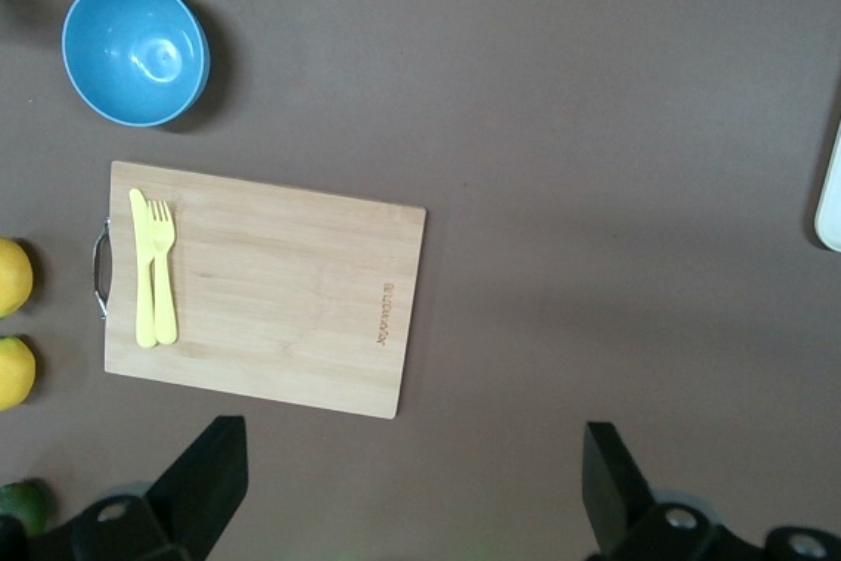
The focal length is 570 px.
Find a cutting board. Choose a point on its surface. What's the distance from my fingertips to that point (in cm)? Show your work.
Where the fingertips would meet: at (415, 452), depth ~ 16.4 cm
Cutting board: at (294, 281), depth ~ 60.7 cm
Ahead = object depth - fingertip depth = 60.7 - 16.4 = 44.3 cm
Right of the fingertips ~ -15.7 cm
Down from the fingertips ~ -1.5 cm
Total distance = sqrt(ahead**2 + right**2 + down**2) = sqrt(44.3**2 + (-15.7)**2 + (-1.5)**2) = 47.0 cm
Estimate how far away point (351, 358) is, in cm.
62.4
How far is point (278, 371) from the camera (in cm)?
62.9
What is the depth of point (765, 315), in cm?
61.6
